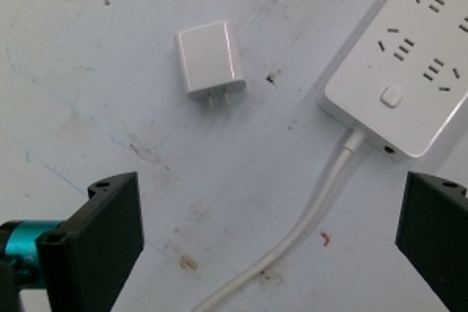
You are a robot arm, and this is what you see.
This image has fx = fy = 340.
(1) Does a 70 mm opening suffice to grasp the small white plug-in charger at (214,76) across its width?
Solution: Yep
(2) distance camera the small white plug-in charger at (214,76)
Use millimetres.
Solution: About 251 mm
